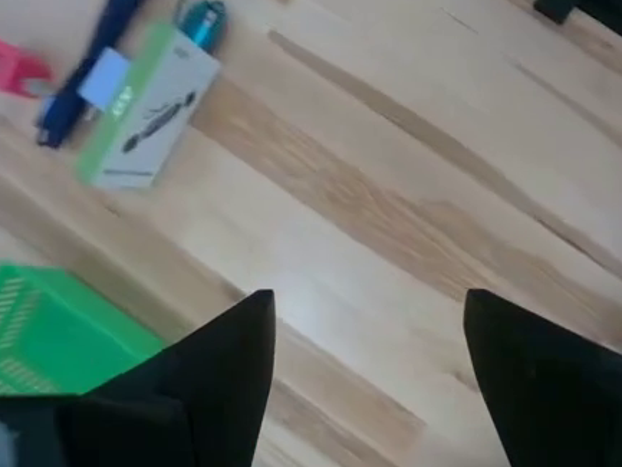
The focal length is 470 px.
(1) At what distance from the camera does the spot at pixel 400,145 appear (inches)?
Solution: Approx. 14.0 in.
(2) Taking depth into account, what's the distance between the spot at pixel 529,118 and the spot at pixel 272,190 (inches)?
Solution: Approx. 8.0 in.
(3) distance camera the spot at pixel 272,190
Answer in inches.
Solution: Approx. 14.7 in.
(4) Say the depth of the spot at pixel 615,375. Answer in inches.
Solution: Approx. 2.5 in.
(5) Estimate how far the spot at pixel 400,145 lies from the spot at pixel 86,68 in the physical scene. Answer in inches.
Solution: Approx. 10.1 in.
